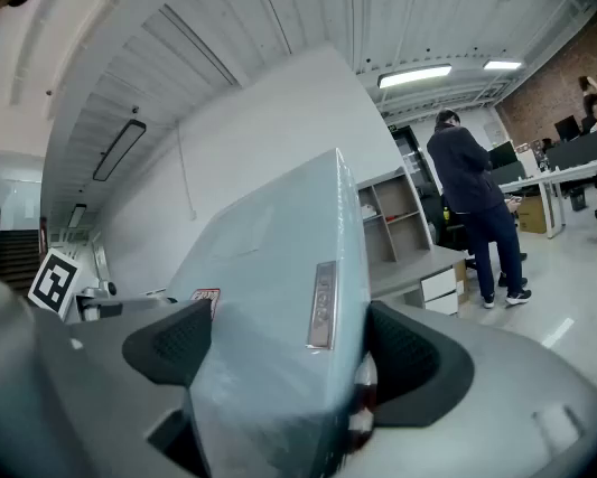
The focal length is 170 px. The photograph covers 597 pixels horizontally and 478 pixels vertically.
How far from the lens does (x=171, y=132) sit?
154.8 centimetres

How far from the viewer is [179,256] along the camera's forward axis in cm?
165.0

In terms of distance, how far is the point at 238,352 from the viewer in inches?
2.86

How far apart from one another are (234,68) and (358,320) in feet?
6.183

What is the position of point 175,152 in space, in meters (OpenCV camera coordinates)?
(-1.449, -0.989, 1.552)

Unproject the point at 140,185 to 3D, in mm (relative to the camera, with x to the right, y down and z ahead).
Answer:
(-2221, -708, 1756)

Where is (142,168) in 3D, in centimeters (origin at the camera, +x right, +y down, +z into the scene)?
(-220.5, -95.2, 172.9)

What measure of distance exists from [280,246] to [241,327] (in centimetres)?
5.1

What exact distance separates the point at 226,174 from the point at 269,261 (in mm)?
1581

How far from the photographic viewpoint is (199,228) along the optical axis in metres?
1.542

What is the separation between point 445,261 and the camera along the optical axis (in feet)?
2.555

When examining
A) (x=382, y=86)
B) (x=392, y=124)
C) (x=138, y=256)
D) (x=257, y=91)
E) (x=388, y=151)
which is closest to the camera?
(x=388, y=151)

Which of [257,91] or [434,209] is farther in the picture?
[434,209]

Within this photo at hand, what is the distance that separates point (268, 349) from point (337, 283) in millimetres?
42

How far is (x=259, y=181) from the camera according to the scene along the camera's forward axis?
4.426ft

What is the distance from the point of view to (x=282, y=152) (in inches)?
50.32

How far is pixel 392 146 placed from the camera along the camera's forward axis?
3.570 ft

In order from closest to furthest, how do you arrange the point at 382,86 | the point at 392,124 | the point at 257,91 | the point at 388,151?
the point at 388,151 → the point at 257,91 → the point at 382,86 → the point at 392,124

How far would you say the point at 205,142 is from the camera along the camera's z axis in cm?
143.9

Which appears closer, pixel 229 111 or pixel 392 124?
pixel 229 111

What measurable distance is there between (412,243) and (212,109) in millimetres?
2313

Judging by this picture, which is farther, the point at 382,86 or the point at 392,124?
the point at 392,124

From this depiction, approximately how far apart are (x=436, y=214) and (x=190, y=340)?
2.256 metres
